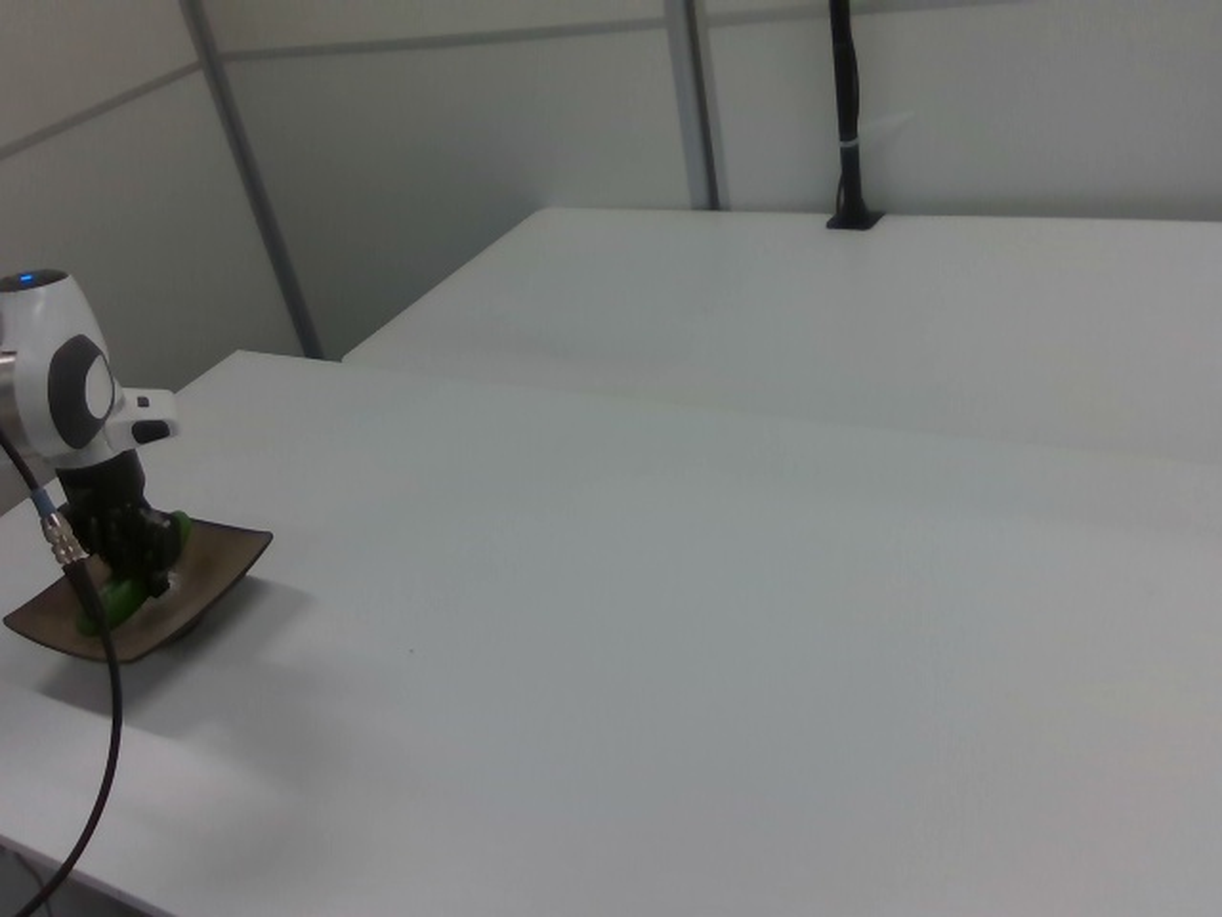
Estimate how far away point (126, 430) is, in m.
1.104
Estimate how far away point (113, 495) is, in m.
1.130
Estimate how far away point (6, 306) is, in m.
1.001
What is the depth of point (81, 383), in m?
0.984
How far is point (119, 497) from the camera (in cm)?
113.4
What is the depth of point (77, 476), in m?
1.109
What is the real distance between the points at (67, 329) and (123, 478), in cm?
17.5
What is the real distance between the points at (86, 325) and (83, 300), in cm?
2.3
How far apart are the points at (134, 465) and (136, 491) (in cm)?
2.7
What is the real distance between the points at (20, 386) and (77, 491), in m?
0.188
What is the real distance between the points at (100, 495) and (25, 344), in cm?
19.4
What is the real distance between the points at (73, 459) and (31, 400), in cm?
14.2
